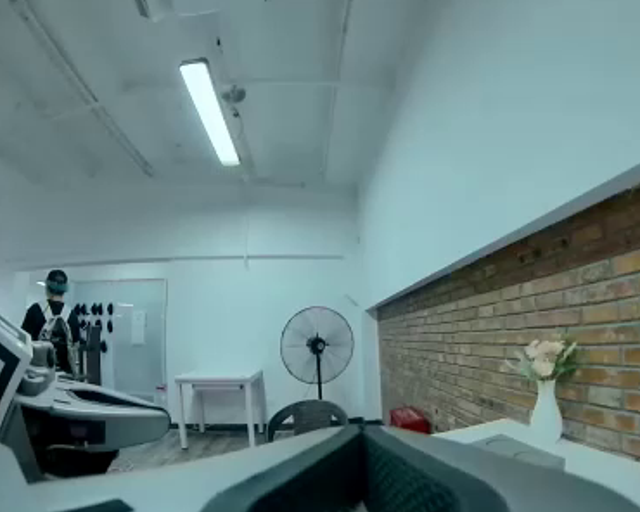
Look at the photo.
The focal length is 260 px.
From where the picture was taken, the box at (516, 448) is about 43.1 cm away.
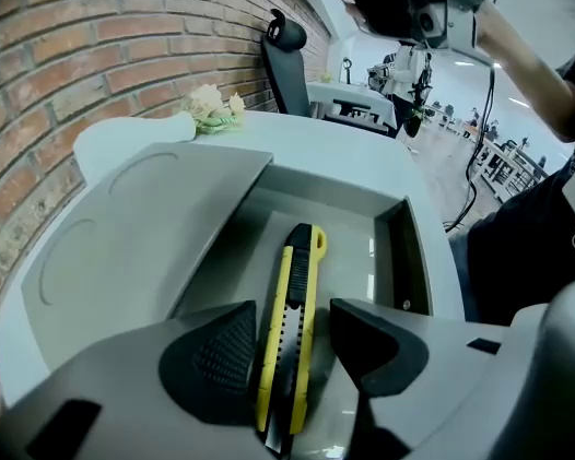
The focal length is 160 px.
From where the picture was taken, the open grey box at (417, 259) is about 10.6 cm away.
